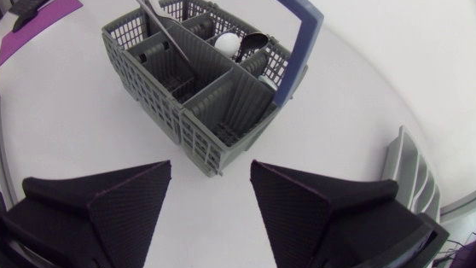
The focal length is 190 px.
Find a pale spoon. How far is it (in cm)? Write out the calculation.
Pixel: (225, 44)
Edge pixels: (219, 36), (237, 49)
Span in the image = √((237 − 219)² + (49 − 36)²) = 22 px
True span ≈ 2.3 cm
Depth = focal length × true span / span in the image = 190 × 2.3 / 22 = 19.9 cm
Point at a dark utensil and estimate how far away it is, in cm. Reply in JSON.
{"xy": [251, 47], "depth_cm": 22.9}
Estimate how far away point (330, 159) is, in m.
0.278
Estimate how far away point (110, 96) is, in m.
0.287
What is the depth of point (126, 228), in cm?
5.8
